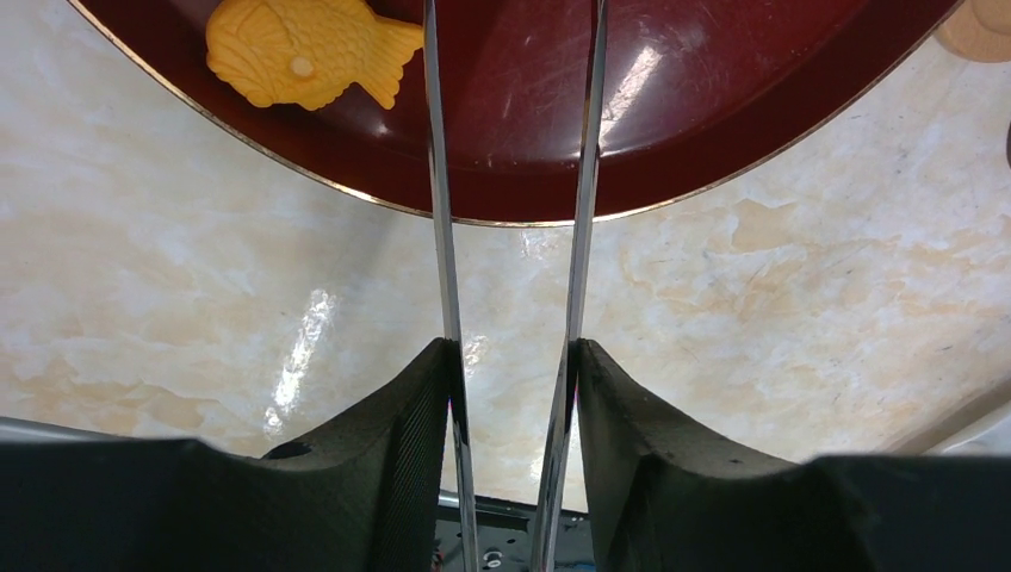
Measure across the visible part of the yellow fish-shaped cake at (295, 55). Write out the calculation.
Real span ≈ 5.9 cm
Opposite edges: (206, 55), (413, 55)
Span in pixels = 413 - 206 = 207 px
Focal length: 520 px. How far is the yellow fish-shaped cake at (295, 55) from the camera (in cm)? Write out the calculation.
Depth = focal length · real span / span in pixels = 520 · 5.9 / 207 = 14.8 cm
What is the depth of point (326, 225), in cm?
21.0
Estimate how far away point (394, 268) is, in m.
0.227
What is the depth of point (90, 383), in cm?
24.0
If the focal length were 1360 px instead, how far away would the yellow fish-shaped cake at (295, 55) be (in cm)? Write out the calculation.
Depth = focal length · real span / span in pixels = 1360 · 5.9 / 207 = 38.8 cm
